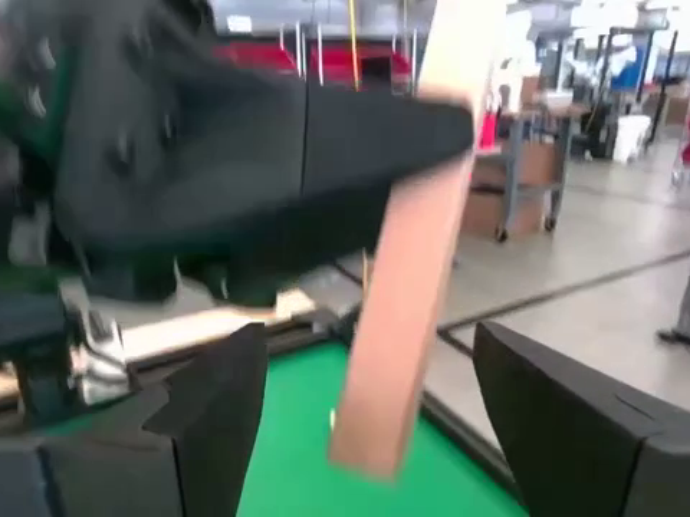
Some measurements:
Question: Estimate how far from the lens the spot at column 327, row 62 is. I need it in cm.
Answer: Roughly 430 cm.

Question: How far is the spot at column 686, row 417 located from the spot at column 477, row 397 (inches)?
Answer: Roughly 73 in.

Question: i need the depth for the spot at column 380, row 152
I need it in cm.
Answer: Roughly 9 cm.

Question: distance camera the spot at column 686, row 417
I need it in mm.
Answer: Roughly 64 mm.

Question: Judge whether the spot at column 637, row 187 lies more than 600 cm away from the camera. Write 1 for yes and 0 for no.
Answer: 0

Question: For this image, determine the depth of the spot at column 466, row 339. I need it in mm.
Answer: Roughly 2181 mm.

